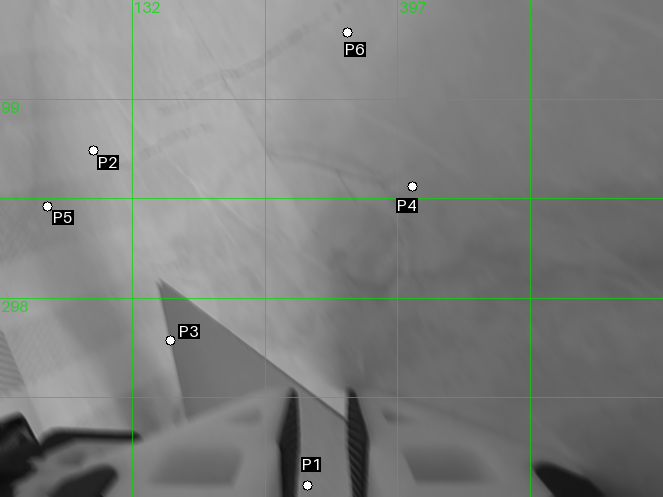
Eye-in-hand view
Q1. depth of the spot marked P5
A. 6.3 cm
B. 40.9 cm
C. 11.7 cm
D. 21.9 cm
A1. D. 21.9 cm

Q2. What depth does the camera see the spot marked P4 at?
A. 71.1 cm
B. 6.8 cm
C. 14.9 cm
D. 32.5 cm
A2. B. 6.8 cm

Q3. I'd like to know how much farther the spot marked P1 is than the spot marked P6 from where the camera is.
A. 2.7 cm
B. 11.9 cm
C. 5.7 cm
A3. C. 5.7 cm

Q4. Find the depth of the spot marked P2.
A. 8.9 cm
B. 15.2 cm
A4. B. 15.2 cm

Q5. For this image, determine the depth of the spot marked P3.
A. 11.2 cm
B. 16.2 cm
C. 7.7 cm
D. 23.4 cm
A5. B. 16.2 cm

